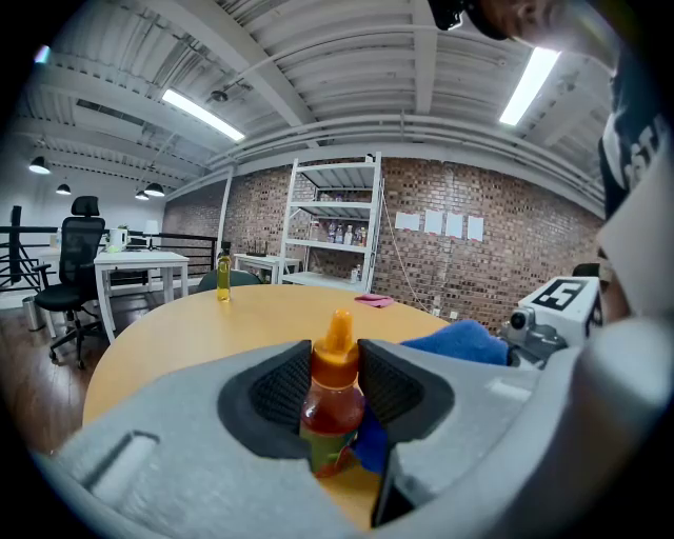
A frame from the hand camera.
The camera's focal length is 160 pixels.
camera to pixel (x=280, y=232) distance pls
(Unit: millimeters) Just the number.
2501
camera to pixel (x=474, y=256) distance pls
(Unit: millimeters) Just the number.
1603
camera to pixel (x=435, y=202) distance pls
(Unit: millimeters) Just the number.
1742
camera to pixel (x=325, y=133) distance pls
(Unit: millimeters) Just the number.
1809
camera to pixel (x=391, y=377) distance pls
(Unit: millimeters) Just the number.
71
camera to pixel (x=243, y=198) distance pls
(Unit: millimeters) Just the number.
2801
